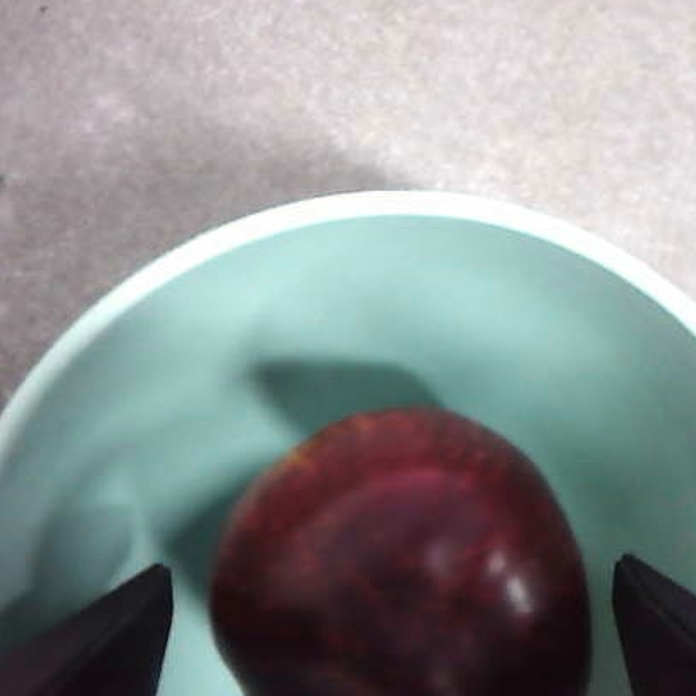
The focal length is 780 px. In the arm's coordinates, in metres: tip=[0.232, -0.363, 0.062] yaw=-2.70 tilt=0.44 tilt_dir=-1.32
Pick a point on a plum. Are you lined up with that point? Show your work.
Plum: at (401, 610)
Going straight down, the gripper lands at: (402, 582)
Gap right in the image ≈ -0.001 m
Gap up in the image ≈ 0.000 m
Image right, in the arm's axes = (cos(yaw), sin(yaw)) = (cos(-2.70), sin(-2.70)) = (-0.904, -0.427)
Image up, in the arm's axes = (-sin(yaw), cos(yaw)) = (0.427, -0.904)
Move = gap right * image right + gap up * image up = -0.001 * (-0.904, -0.427) + 0.000 * (0.427, -0.904) = (0.001, 0.000) m
New position = tip + move = (0.232, -0.363) + (0.001, 0.000) = (0.233, -0.363) m
Distance to move = sqrt(0.001^2 + 0.000^2) = 0.001 m
Lined up (within 0.02 m)? 0.001 < 0.02, so yes
